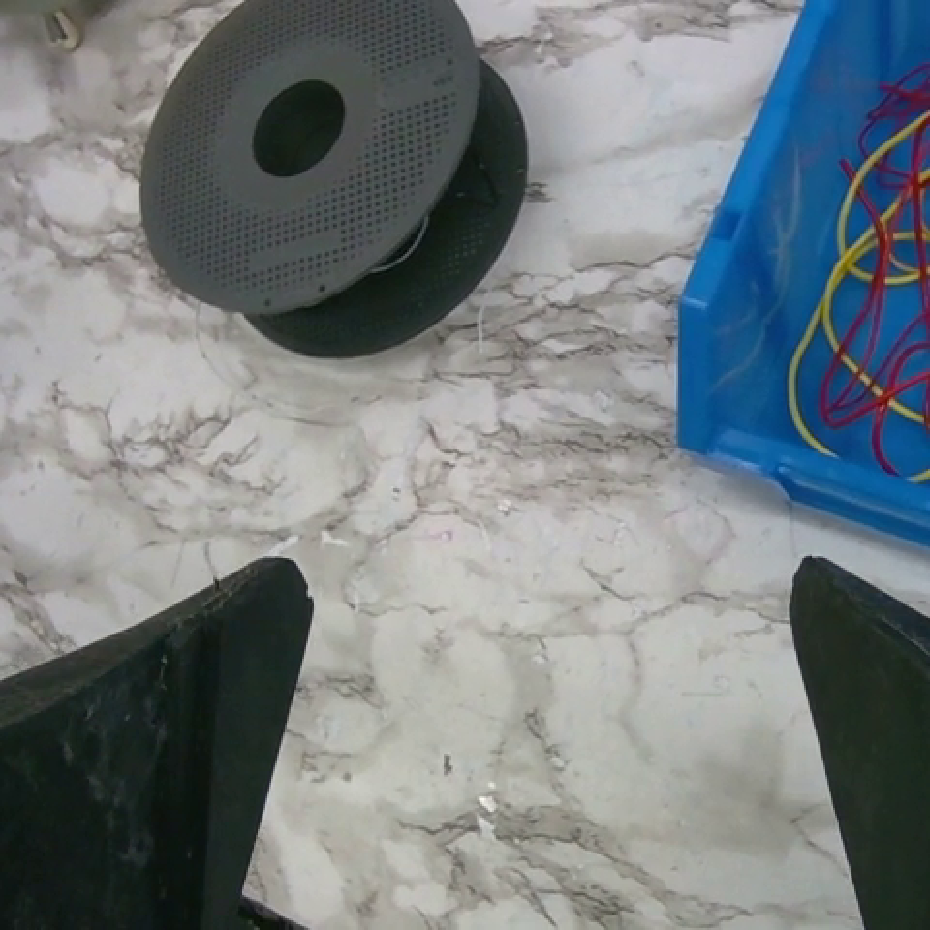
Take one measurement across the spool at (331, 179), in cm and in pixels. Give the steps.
True size ≈ 20.5 cm
Opposite edges: (142, 179), (526, 179)
Apparent size = 526 - 142 = 384 px
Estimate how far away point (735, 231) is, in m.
0.280
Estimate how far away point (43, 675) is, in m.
0.093
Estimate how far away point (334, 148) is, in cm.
40.7
